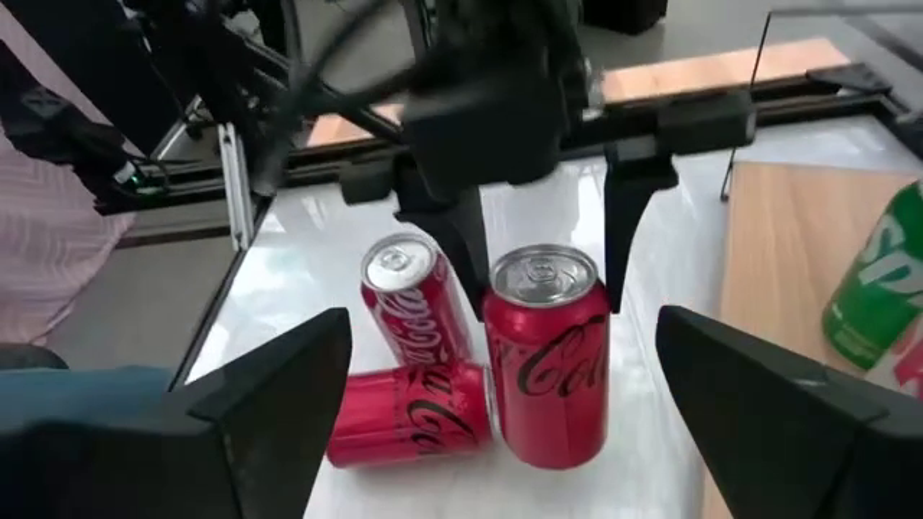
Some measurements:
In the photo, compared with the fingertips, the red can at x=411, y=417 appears lower.
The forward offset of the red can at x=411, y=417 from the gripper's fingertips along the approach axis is 16.1 cm.
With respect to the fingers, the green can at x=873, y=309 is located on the right.
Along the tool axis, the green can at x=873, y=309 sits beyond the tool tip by 14.1 cm.
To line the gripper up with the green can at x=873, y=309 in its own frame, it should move 22.3 cm to the right and 6.3 cm down.
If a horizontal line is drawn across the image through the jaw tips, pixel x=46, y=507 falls below it.
